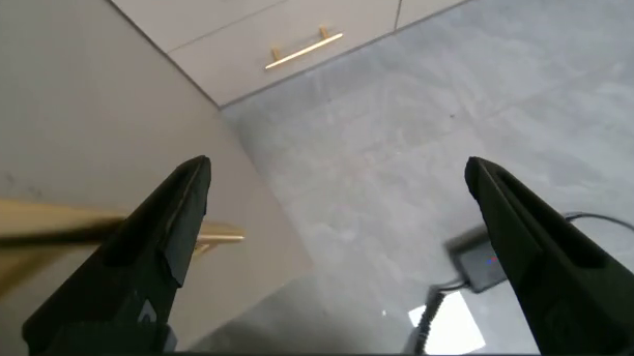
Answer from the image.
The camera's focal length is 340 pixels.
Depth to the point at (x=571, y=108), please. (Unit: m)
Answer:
That's 0.787m.
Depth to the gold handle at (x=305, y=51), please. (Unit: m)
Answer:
That's 0.604m.
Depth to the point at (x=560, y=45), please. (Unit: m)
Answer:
That's 0.814m.
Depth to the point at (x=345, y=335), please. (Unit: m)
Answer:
That's 0.745m.
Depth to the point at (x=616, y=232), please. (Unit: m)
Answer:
That's 0.732m.
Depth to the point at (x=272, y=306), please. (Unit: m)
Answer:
That's 0.772m.
